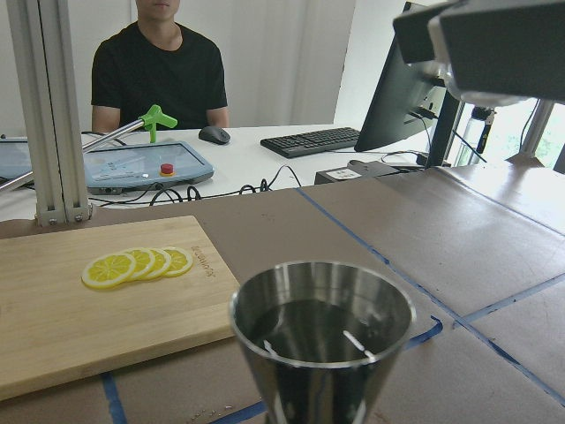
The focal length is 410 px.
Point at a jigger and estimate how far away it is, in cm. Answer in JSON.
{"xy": [320, 327], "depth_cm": 15.7}
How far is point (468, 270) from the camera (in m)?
0.617
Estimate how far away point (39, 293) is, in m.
0.431
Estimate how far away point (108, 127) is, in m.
1.384
